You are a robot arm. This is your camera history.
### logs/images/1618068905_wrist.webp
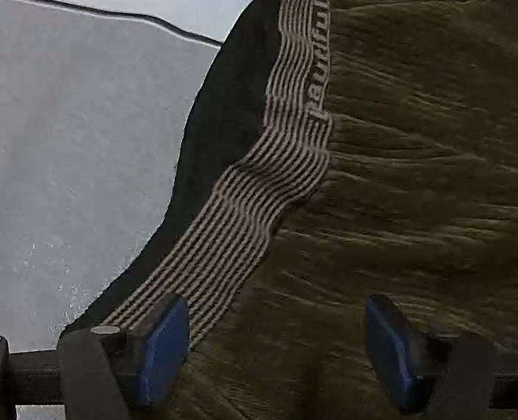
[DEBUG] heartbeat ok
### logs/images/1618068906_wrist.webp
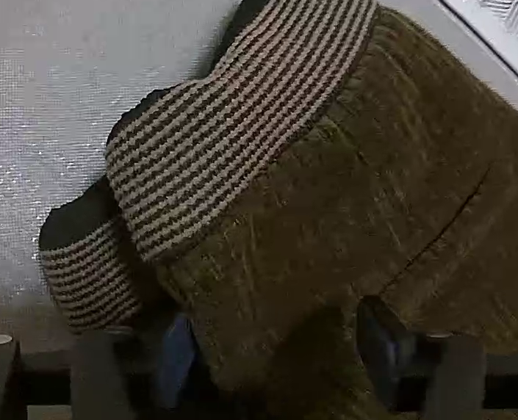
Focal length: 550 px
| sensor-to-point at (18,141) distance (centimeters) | 20.6 |
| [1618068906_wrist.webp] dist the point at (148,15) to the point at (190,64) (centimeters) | 3.0 |
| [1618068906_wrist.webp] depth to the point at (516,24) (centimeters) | 29.4 |
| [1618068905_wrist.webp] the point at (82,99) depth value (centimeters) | 30.2 |
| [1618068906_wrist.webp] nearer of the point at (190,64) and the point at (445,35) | point at (190,64) |
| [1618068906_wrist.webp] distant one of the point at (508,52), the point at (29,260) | point at (508,52) |
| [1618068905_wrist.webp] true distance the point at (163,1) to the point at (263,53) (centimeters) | 9.4 |
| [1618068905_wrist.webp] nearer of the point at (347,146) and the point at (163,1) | point at (347,146) |
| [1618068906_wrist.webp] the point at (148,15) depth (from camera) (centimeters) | 22.8 |
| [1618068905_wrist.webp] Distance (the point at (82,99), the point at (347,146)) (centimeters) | 15.3 |
